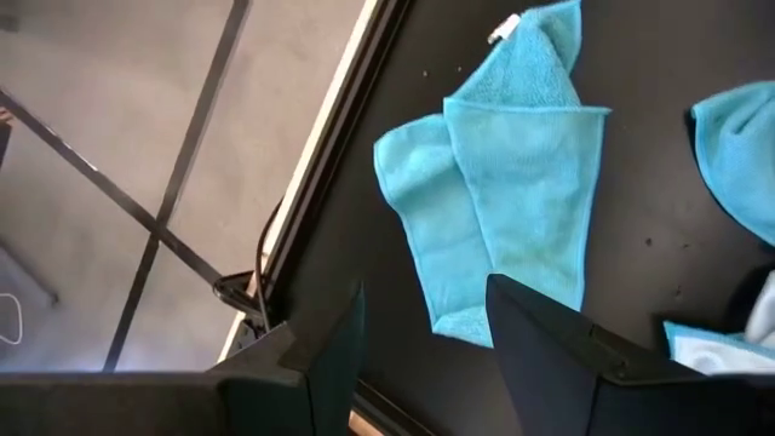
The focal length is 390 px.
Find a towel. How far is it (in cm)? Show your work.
Position in the image: (515, 207)
Opposite edges: (392, 209), (601, 154)
Apparent span = sqrt((601 - 392)^2 + (209 - 154)^2) = 216 px
Real span ≈ 17.9 cm
Depth = focal length * real span / apparent span = 390 * 17.9 / 216 = 32.3 cm
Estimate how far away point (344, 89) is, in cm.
38.6
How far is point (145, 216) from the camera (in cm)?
173.9
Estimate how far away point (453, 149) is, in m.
0.331
